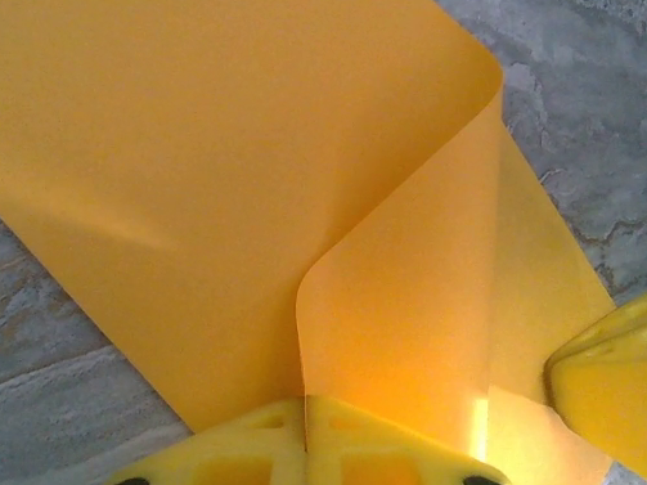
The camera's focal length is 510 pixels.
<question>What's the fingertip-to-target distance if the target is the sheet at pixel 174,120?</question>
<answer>My estimate: 2.4 inches.</answer>
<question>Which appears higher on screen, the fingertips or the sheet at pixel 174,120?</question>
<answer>The sheet at pixel 174,120 is higher in the picture.</answer>
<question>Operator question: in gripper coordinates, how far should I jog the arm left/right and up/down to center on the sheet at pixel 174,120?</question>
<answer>You'd move 0.9 inches left and 2.0 inches up.</answer>
